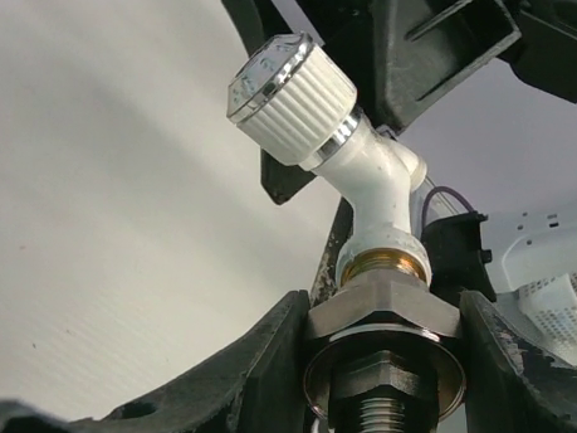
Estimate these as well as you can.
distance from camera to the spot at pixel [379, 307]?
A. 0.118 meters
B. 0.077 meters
A.
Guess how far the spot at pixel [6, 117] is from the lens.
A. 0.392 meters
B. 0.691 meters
A.
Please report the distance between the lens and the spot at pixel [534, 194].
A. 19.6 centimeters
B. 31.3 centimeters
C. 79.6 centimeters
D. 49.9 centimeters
C.
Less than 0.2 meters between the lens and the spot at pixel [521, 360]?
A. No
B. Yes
B.
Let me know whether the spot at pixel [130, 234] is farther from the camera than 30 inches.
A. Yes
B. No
B.
